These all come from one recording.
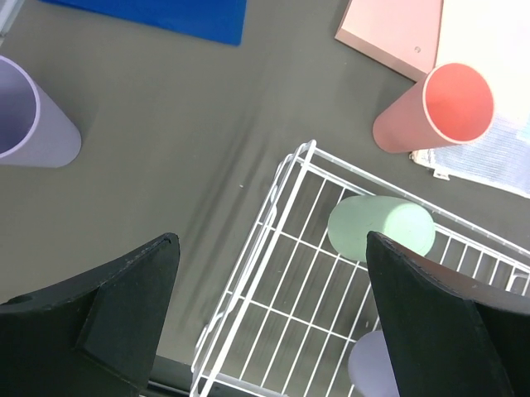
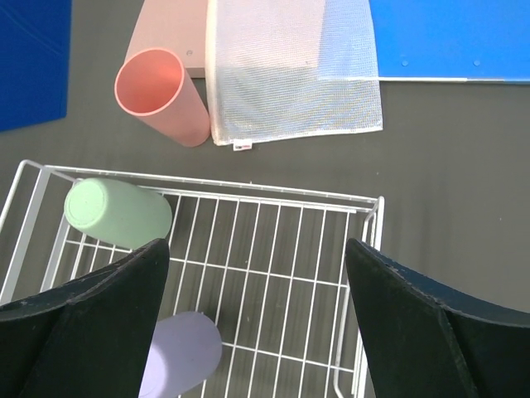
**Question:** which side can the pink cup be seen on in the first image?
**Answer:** right

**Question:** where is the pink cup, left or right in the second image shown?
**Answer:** left

